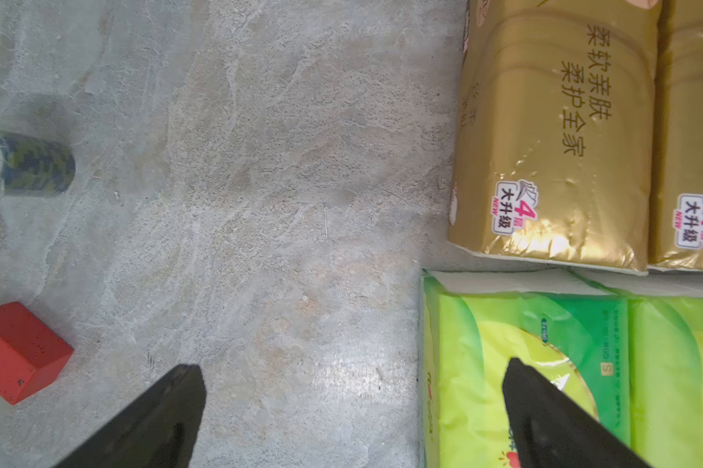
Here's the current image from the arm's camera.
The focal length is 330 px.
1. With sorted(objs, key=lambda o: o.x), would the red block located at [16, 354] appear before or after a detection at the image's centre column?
before
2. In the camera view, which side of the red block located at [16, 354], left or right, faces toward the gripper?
right
